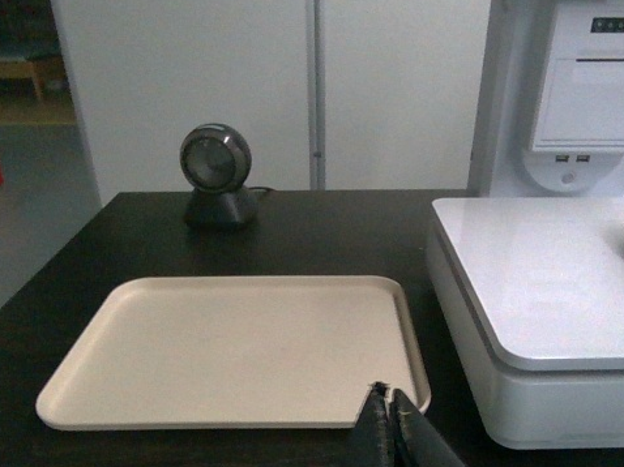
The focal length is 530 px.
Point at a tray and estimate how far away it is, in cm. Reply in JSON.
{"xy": [178, 351], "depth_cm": 46.9}
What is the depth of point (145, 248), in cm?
66.1
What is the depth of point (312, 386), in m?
0.426
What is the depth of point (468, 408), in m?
0.398
